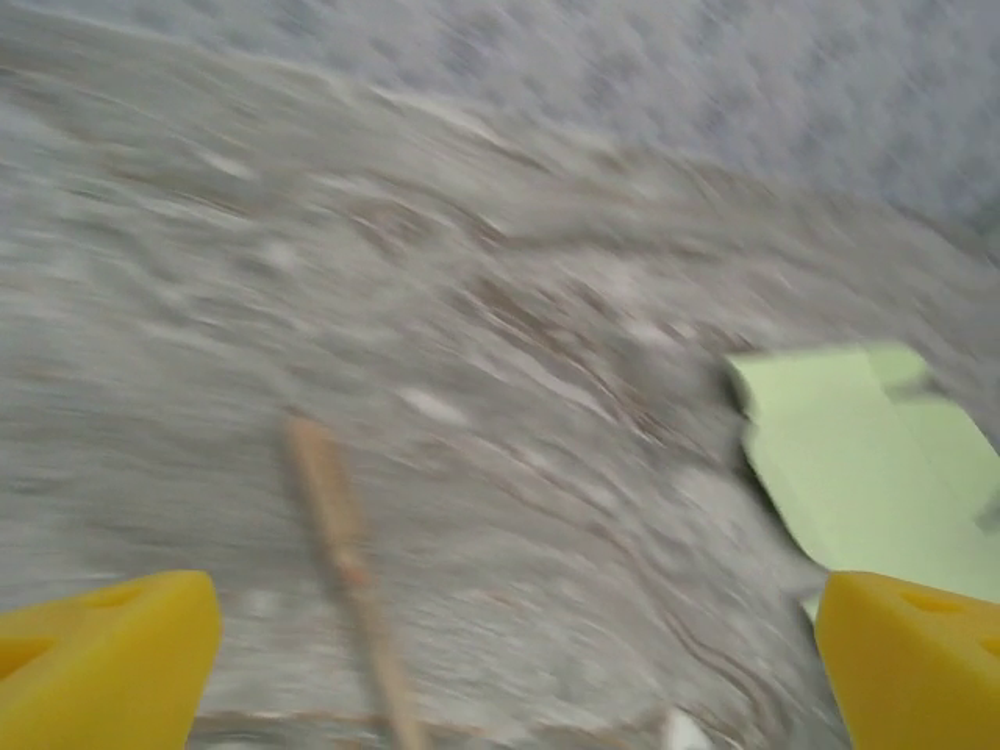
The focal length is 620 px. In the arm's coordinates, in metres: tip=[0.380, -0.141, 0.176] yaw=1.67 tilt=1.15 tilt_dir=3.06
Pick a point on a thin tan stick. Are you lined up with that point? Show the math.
Thin tan stick: at (333, 532)
Where the gripper would land if it went straight down: (347, 743)
Gap right in the picture ≈ -0.018 m
Gap up in the picture ≈ 0.073 m
Picture right, in the arm's axes = (cos(yaw), sin(yaw)) = (cos(1.67), sin(1.67)) = (-0.099, 0.995)
Picture up, in the arm's axes = (-sin(yaw), cos(yaw)) = (-0.995, -0.099)
Move = gap right * picture right + gap up * picture up = -0.018 * (-0.099, 0.995) + 0.073 * (-0.995, -0.099) = (-0.071, -0.025) m
New position = tip + move = (0.380, -0.141) + (-0.071, -0.025) = (0.309, -0.166) m
Distance to move = sqrt((-0.071)^2 + (-0.025)^2) = 0.075 m
Lined up (within 0.02 m)? 0.075 >= 0.02, so no
